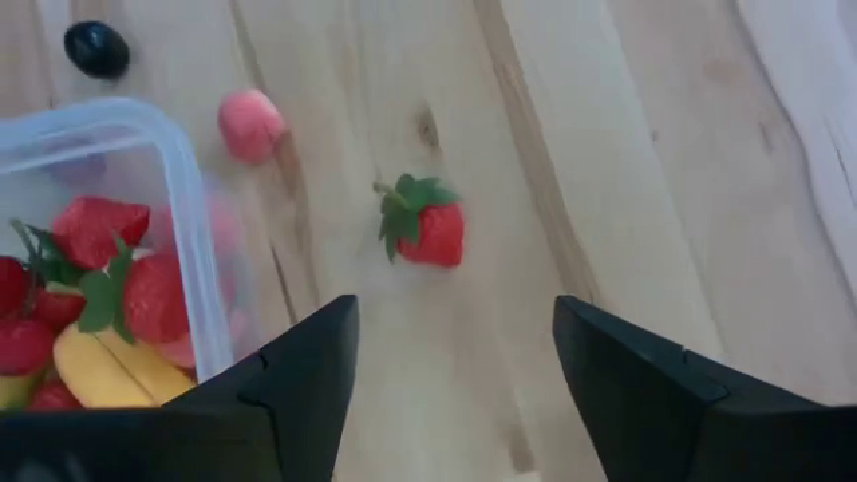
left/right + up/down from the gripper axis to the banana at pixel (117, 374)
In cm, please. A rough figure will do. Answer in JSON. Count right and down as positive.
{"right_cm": -13, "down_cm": 5}
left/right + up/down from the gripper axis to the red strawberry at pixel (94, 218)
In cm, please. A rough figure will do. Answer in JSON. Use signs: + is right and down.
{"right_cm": -15, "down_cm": 0}
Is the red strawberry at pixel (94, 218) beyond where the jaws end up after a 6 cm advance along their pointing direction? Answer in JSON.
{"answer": true}
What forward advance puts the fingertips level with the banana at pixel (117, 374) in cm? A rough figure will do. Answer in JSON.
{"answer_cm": 4}
